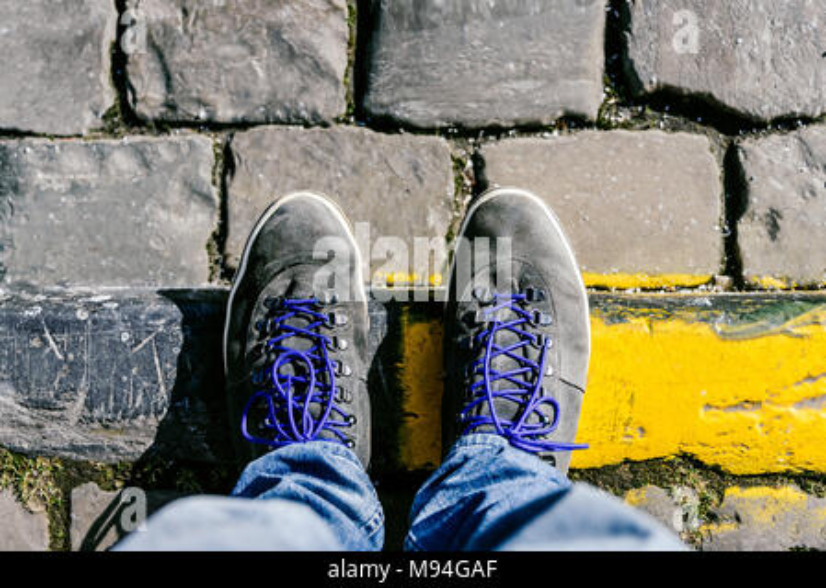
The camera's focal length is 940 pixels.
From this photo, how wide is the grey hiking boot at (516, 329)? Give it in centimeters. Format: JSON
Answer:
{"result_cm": 10.8}
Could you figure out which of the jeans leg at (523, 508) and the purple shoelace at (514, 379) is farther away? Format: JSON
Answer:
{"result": "purple shoelace"}
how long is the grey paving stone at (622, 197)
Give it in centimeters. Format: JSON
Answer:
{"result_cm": 20.5}
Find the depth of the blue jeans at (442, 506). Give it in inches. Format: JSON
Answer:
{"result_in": 24.2}
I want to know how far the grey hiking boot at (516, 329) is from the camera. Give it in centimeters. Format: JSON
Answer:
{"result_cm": 70.8}
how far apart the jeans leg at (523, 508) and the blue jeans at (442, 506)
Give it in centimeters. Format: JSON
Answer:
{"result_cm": 7.3}
